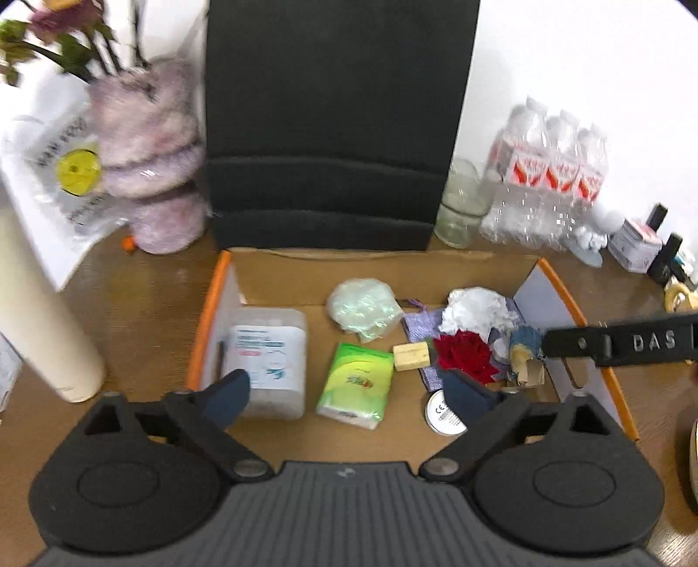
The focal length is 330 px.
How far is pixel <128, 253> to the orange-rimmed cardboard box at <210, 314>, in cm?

25.8 cm.

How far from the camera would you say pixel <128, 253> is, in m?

0.369 m.

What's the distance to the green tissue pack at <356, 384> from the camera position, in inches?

9.7 in.

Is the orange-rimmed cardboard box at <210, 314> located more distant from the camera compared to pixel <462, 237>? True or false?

False.

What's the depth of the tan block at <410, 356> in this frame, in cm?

27.7 cm.

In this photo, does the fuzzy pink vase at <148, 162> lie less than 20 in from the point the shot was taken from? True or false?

True.

